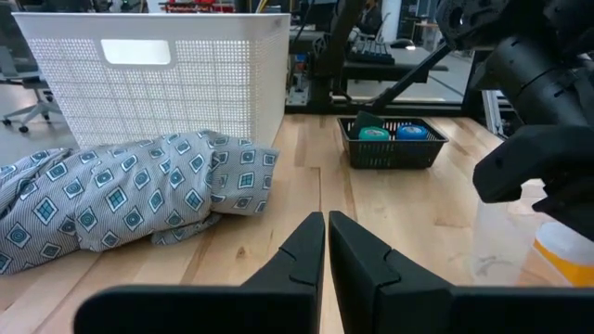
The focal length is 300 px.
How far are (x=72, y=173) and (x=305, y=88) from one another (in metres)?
0.61

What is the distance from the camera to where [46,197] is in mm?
301

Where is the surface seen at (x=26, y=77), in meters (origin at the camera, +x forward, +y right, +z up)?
(2.919, -2.680, 0.911)

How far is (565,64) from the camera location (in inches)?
8.28

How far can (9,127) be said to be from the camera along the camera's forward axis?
301.0cm

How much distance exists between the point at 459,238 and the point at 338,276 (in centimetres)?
30.8

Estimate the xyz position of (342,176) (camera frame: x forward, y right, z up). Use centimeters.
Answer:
(47.2, 6.6, -1.0)

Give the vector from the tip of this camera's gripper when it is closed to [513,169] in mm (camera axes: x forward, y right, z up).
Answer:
(64, 115, 20)

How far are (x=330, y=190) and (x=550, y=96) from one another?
0.909 feet

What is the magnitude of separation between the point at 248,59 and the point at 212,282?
246 mm

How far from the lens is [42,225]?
0.967 ft

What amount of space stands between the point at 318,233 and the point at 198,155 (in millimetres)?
266

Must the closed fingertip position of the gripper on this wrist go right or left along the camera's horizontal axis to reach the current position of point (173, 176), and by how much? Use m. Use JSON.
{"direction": "left", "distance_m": 0.144}

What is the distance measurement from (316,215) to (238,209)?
262mm

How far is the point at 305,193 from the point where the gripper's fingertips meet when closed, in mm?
321

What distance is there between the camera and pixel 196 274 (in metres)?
0.30

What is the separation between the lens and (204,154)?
1.054 ft

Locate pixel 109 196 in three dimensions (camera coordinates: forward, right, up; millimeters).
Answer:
(306, -194, -27)

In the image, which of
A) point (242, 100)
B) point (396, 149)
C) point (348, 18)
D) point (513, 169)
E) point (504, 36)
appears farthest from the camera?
point (348, 18)

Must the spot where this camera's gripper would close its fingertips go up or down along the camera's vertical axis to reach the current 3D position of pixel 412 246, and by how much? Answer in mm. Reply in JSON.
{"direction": "down", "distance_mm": 65}

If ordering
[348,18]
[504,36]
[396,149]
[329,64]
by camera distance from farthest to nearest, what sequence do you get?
[329,64] > [348,18] > [396,149] > [504,36]

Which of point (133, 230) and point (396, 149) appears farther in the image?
point (396, 149)

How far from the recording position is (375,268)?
0.07 metres

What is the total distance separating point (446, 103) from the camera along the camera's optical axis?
30.64 inches

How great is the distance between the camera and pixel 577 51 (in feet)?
0.68

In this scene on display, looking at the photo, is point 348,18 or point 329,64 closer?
point 348,18

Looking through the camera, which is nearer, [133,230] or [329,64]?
[133,230]
